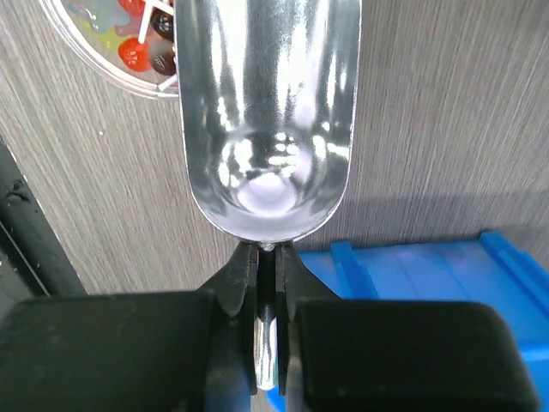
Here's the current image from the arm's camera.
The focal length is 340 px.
1. Can you tell how far point column 482, row 292 is from the camera in centimeters? A rough figure will do. Just the number.
25
2. Can you tell how far point column 437, row 283 is from the camera in centimeters? A rough figure will do. Just the number.
25
3. Can you tell how far point column 485, row 264 is from the camera in centimeters? A rough figure will do. Just the number.
27
4. Can you tell how far point column 81, row 235 is from the camera in centimeters? A rough figure will do. Just the number.
25
